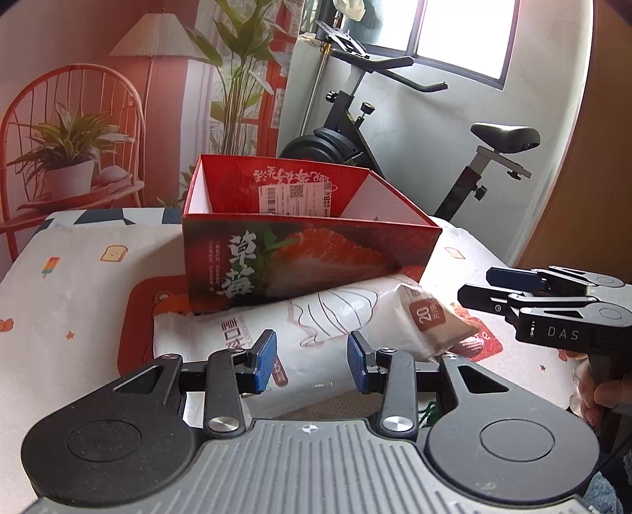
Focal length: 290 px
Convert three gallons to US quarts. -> Three US gallons equal 12 US quarts.
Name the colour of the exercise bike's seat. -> The exercise bike's seat is black.
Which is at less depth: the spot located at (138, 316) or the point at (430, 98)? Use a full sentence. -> Between the spot located at (138, 316) and the point at (430, 98), the one more in the foreground is the spot located at (138, 316).
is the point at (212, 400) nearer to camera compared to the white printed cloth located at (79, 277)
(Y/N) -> Y.
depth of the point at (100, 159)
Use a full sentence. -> In camera coordinates, the point at (100, 159) has a depth of 22.6 in.
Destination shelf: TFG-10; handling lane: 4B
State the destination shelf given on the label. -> Shelf TFG-10
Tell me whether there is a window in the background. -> Yes, there is a window in the background.
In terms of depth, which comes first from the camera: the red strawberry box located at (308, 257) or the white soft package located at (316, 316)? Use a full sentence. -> In the depth comparison of the red strawberry box located at (308, 257) and the white soft package located at (316, 316), the closer one is the white soft package.
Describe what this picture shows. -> A gripper faces a table with a patterned cloth, where an open red box sits behind a pale soft package, with a second gripper at the right and an exercise bike by a window.
